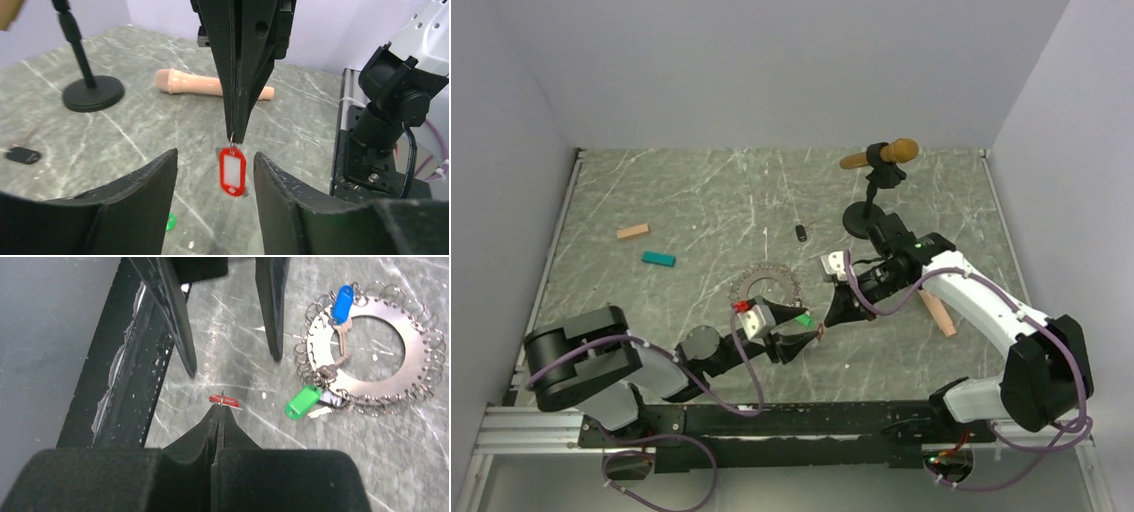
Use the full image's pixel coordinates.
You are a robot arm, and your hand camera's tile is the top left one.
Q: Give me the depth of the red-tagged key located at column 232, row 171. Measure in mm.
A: 177
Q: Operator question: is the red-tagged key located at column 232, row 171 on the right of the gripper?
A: yes
